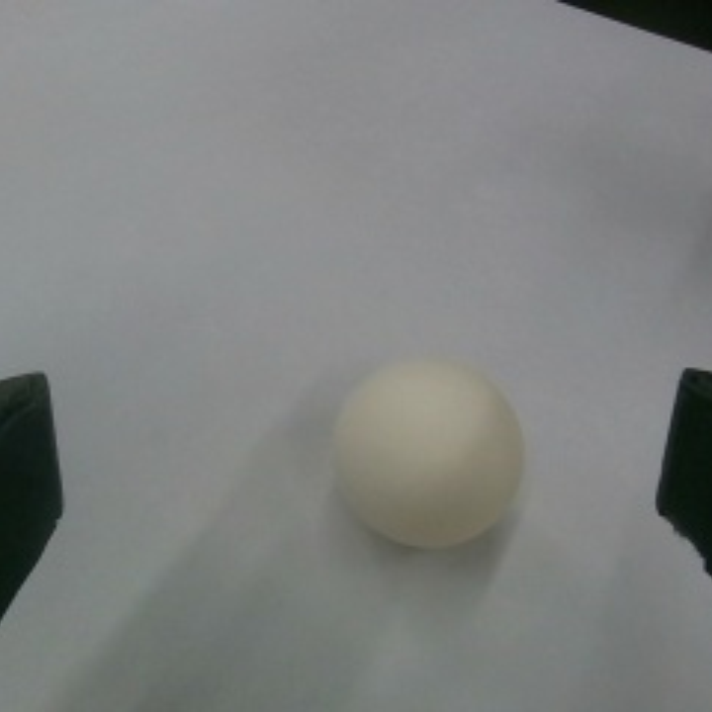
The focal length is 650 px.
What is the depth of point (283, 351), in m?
0.18
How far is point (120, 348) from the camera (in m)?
0.17
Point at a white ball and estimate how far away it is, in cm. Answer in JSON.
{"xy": [425, 437], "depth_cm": 12.6}
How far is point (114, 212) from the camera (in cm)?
21.4
